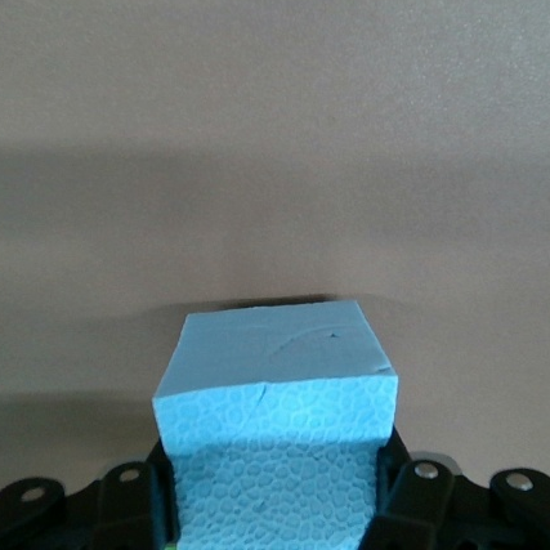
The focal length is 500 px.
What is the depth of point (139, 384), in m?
0.196
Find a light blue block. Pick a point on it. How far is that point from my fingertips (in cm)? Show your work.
Where the fingertips would meet: pixel (283, 424), depth ≈ 16.4 cm
Light blue block: pixel (275, 401), depth ≈ 11.9 cm
Ahead = object depth - fingertip depth = 11.9 - 16.4 = -4.5 cm
Right of the fingertips ≈ 0.1 cm
Down from the fingertips ≈ -2.2 cm
Straight-line distance = √(ahead² + right² + down²) = √((-4.5)² + 0.1² + (-2.2)²) = 5.0 cm
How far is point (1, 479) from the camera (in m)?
0.202
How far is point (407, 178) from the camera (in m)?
0.184
